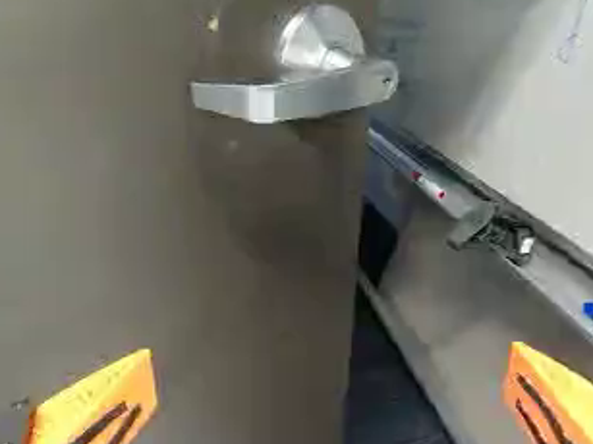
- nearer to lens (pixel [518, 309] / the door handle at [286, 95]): The door handle at [286, 95]
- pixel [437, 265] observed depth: 134.0cm
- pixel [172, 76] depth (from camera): 31.4cm
